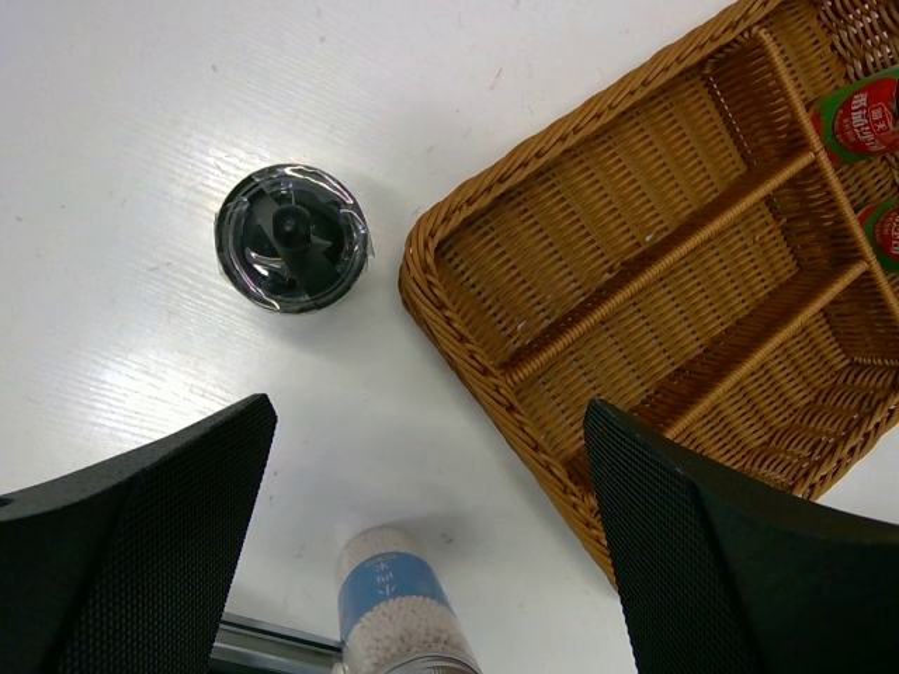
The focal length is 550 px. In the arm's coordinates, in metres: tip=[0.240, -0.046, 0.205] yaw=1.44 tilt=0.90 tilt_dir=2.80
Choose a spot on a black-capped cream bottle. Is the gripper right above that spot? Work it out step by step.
Black-capped cream bottle: at (291, 236)
Spot straight below the gripper: (361, 365)
Offset right in the picture ≈ -0.037 m
Offset up in the picture ≈ 0.053 m
Picture right, in the arm's axes = (cos(yaw), sin(yaw)) = (cos(1.44), sin(1.44)) = (0.130, 0.991)
Picture up, in the arm's axes = (-sin(yaw), cos(yaw)) = (-0.991, 0.130)
Move = offset right * picture right + offset up * picture up = -0.037 * (0.130, 0.991) + 0.053 * (-0.991, 0.130) = (-0.057, -0.030) m
Goal = tip + move = (0.240, -0.046) + (-0.057, -0.030) = (0.183, -0.076) m
Length of the move = sqrt((-0.057)^2 + (-0.030)^2) = 0.064 m
Lined up (within 0.02 m)? 0.064 >= 0.02, so no
